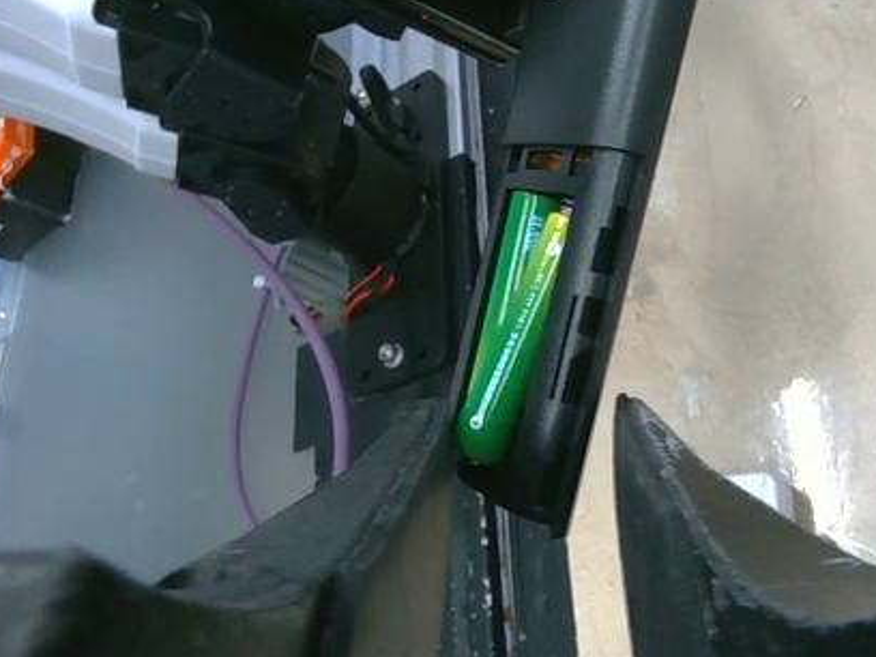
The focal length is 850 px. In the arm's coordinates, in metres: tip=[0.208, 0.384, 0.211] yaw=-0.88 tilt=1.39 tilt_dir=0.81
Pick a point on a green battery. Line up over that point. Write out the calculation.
Green battery: at (505, 361)
Where the gripper would land: (535, 412)
Offset right in the image ≈ 0.005 m, ignoring height (the point only appears left of the landing spot because of the viewpoint)
Offset up in the image ≈ 0.004 m
Image right, in the arm's axes = (cos(yaw), sin(yaw)) = (cos(-0.88), sin(-0.88)) = (0.637, -0.771)
Image up, in the arm's axes = (-sin(yaw), cos(yaw)) = (0.771, 0.637)
Move = offset right * image right + offset up * image up = 0.005 * (0.637, -0.771) + 0.004 * (0.771, 0.637) = (0.006, -0.001) m
Target = tip + move = (0.208, 0.384) + (0.006, -0.001) = (0.214, 0.383) m
Distance to move = sqrt(0.006^2 + (-0.001)^2) = 0.006 m
Lined up already (within 0.02 m)? 0.006 < 0.02, so yes
